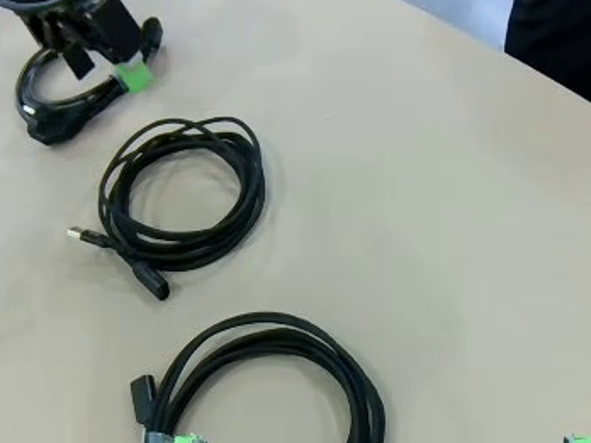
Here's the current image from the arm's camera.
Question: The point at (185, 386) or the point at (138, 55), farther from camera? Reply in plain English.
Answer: Of the pair the point at (185, 386) and the point at (138, 55), the one farther out is the point at (138, 55).

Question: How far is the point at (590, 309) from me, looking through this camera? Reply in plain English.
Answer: The point at (590, 309) sits 39.1cm from the camera.

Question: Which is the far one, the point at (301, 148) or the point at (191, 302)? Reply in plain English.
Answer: Of the point at (301, 148) and the point at (191, 302), the one farther from the camera is the point at (301, 148).

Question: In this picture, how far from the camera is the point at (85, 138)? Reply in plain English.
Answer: The camera depth at the point at (85, 138) is 56.6cm.

